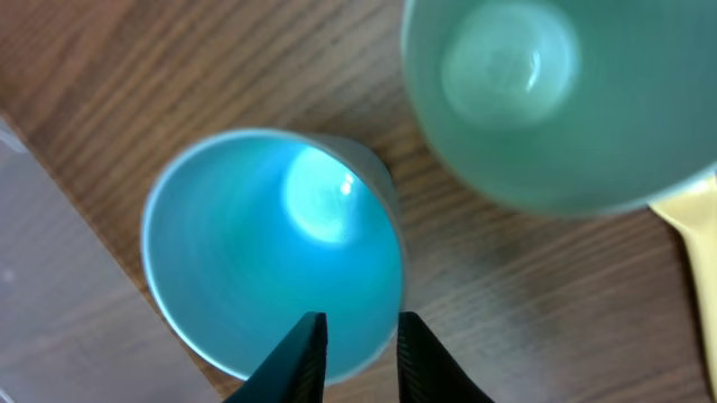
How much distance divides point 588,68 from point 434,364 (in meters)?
0.130

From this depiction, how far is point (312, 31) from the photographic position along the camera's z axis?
0.161m

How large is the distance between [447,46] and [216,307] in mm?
134

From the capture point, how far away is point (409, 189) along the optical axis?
171 mm

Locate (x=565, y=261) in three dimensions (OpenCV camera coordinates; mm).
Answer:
(97, 28, 167)

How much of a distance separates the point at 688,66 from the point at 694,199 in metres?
0.079

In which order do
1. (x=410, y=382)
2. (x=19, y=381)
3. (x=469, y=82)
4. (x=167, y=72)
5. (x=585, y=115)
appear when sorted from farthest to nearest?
1. (x=19, y=381)
2. (x=167, y=72)
3. (x=469, y=82)
4. (x=585, y=115)
5. (x=410, y=382)

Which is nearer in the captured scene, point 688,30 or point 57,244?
point 688,30

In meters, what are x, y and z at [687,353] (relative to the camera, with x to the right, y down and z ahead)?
(0.154, 0.071, 0.167)

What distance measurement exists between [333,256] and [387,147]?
5.8 cm

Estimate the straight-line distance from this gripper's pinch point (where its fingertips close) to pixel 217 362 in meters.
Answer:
0.046

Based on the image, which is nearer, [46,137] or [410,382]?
[410,382]

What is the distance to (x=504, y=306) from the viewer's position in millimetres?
178

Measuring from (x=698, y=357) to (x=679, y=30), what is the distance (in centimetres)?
15.5

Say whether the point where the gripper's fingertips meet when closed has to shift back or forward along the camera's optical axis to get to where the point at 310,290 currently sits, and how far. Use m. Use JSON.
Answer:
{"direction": "forward", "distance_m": 0.056}

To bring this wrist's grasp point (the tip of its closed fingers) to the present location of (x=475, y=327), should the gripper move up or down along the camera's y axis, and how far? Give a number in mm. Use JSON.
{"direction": "down", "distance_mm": 30}

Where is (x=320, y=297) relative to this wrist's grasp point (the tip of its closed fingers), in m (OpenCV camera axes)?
(-0.014, 0.005, 0.053)

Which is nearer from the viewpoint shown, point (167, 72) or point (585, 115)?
point (585, 115)

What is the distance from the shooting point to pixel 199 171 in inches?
4.39

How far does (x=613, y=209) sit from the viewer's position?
7.9 cm

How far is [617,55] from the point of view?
0.400 ft

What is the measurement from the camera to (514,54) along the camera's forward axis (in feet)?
0.485

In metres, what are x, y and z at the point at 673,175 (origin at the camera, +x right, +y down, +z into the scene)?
(0.070, -0.005, 0.079)

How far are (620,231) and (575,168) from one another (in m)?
0.079

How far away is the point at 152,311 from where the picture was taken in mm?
215

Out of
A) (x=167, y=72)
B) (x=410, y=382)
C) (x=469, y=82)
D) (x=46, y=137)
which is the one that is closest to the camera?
(x=410, y=382)

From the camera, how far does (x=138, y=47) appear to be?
17.7 cm
